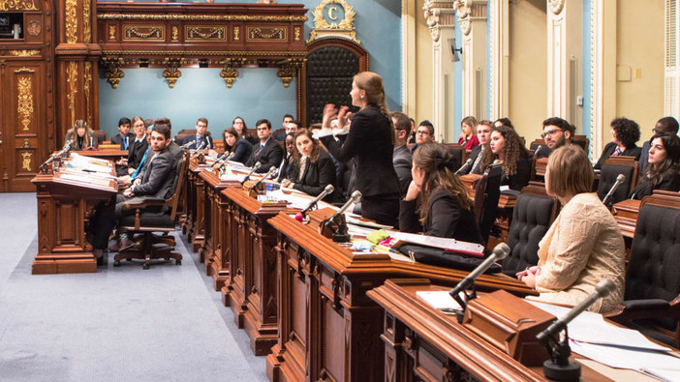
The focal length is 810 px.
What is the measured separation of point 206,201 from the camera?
7.44 meters

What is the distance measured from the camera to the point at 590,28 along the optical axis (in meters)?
9.18

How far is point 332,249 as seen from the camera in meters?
2.79

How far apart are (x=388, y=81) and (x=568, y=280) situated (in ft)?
45.9

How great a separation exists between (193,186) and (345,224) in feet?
20.8

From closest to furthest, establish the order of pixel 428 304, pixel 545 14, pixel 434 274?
pixel 428 304
pixel 434 274
pixel 545 14

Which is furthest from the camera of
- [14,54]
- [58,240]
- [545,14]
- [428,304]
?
[14,54]

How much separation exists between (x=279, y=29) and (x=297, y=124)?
4385mm

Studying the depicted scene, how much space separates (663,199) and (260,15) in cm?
1225

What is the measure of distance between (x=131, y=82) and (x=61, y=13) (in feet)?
5.71

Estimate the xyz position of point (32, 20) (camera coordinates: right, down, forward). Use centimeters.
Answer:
(-550, -305, 1446)

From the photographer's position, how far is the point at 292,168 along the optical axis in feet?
23.7

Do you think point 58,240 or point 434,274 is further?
point 58,240

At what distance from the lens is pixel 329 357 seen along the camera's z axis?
119 inches

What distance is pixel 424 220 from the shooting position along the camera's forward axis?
3.45 meters

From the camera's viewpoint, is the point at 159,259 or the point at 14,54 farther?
the point at 14,54

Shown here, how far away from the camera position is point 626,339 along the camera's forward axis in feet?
6.63

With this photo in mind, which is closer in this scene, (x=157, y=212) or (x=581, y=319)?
(x=581, y=319)

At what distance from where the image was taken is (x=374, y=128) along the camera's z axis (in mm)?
4180

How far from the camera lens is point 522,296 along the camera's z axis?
254 cm

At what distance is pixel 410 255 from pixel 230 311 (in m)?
3.16

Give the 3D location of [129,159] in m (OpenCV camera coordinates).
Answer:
(-2.65, -0.40, 10.16)

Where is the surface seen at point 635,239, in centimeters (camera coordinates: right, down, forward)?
(121, 20, 329)
